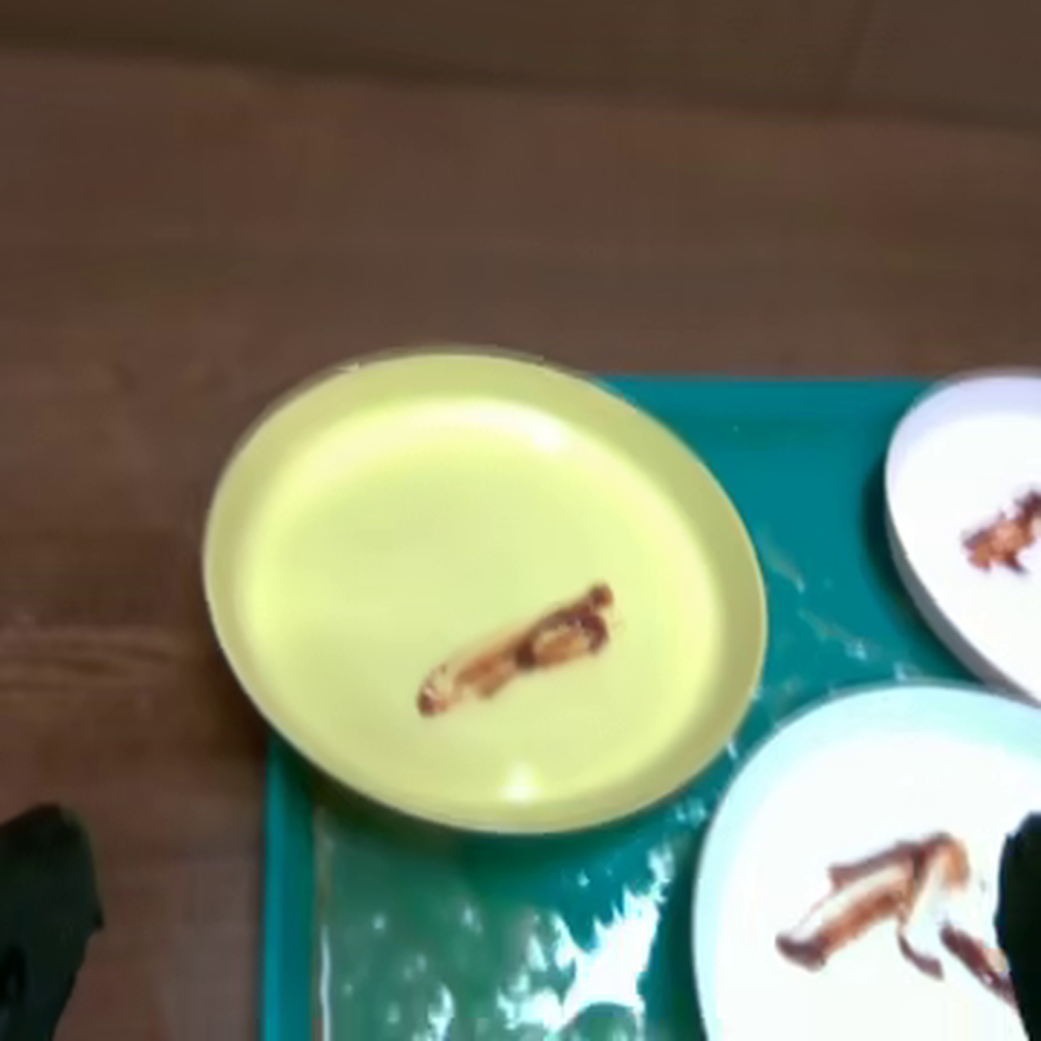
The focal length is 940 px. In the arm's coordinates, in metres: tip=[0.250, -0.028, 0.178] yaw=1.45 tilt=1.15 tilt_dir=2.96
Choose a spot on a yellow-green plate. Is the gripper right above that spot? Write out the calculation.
Yellow-green plate: pixel (449, 487)
Going straight down, the gripper lands: below the image
Gap right in the image ≈ -0.012 m
Gap up in the image ≈ 0.195 m
Image right, in the arm's axes = (cos(yaw), sin(yaw)) = (cos(1.45), sin(1.45)) = (0.121, 0.993)
Image up, in the arm's axes = (-sin(yaw), cos(yaw)) = (-0.993, 0.121)
Move = gap right × image right + gap up × image up = -0.012 × (0.121, 0.993) + 0.195 × (-0.993, 0.121) = (-0.195, 0.012) m
Goal = tip + move = (0.250, -0.028) + (-0.195, 0.012) = (0.055, -0.016) m
Distance to move = √((-0.195)² + 0.012²) = 0.195 m
Lined up (within 0.02 m)? 0.195 ≥ 0.02, so no
